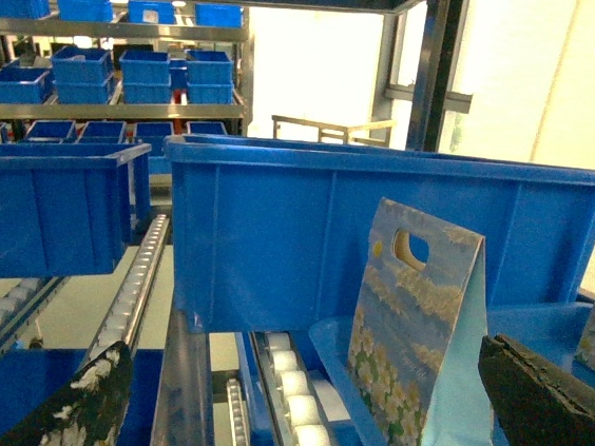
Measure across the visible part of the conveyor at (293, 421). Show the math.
Real size ~ 4.2 cm
Edge pixels: (274, 430), (323, 409)
Size in pixels = sqrt((323 - 274)**2 + (430 - 409)**2) = 53 px
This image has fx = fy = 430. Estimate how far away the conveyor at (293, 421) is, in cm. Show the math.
Depth = focal length * real size / size in pixels = 430 * 4.2 / 53 = 34.1 cm
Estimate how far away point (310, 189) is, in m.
0.37
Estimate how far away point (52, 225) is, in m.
0.59
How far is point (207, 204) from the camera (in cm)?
35.9
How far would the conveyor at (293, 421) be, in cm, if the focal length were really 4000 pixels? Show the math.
Depth = focal length * real size / size in pixels = 4000 * 4.2 / 53 = 317.0 cm
